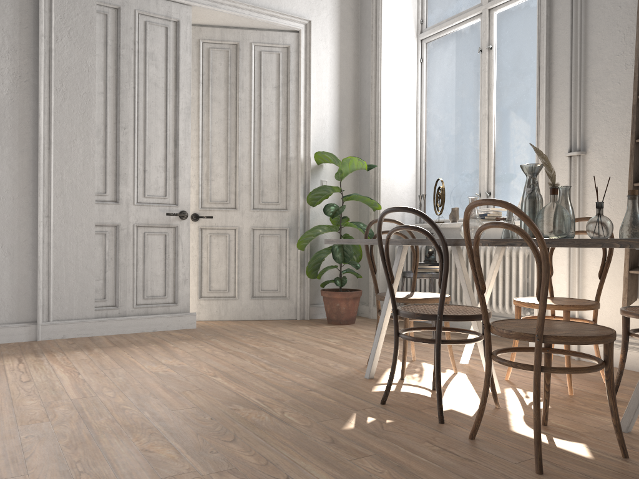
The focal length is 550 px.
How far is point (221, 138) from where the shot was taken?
5307mm

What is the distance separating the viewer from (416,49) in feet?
18.7

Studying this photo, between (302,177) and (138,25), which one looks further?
(302,177)

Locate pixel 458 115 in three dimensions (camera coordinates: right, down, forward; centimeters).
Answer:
(132, -122, 527)

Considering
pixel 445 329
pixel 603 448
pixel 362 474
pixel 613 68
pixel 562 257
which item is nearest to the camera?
pixel 362 474

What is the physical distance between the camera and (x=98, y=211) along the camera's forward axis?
444 centimetres

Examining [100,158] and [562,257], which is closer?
[562,257]

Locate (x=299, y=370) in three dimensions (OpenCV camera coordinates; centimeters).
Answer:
(-12, 75, 328)

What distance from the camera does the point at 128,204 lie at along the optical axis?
457 centimetres

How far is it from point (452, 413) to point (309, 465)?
86 centimetres

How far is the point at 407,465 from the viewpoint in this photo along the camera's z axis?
1.89 m

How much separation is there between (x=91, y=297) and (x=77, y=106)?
4.95ft

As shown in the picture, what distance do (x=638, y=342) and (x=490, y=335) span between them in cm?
176

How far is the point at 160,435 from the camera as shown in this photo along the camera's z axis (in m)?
2.16

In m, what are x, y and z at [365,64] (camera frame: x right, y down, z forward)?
(0.48, -1.84, 5.67)

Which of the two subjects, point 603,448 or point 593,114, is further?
point 593,114

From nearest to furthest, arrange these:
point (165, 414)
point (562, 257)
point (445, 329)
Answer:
point (165, 414)
point (445, 329)
point (562, 257)

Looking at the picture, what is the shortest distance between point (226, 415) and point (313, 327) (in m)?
2.52

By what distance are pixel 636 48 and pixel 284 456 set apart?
119 inches

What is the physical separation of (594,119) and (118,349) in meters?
3.54

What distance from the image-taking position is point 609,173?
11.4ft

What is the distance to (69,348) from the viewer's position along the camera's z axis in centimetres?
389

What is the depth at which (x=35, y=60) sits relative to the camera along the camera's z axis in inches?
165
